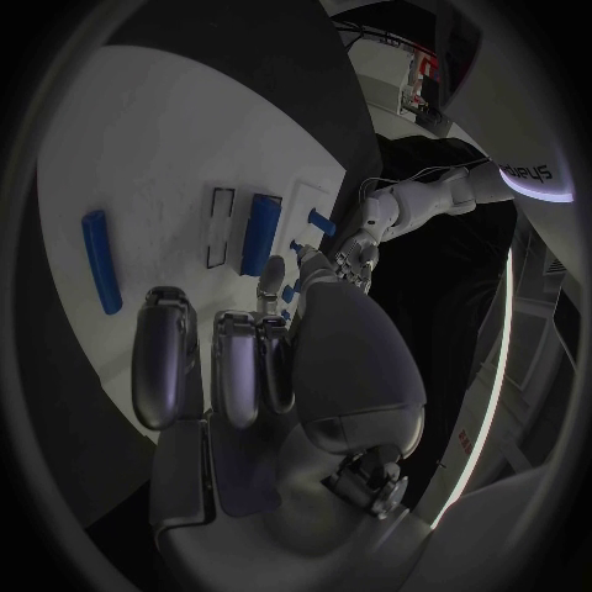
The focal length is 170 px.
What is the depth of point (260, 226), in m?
0.138
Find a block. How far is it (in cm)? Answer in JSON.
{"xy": [260, 232], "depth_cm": 14.1}
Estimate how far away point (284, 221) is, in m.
0.205
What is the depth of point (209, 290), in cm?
15.7
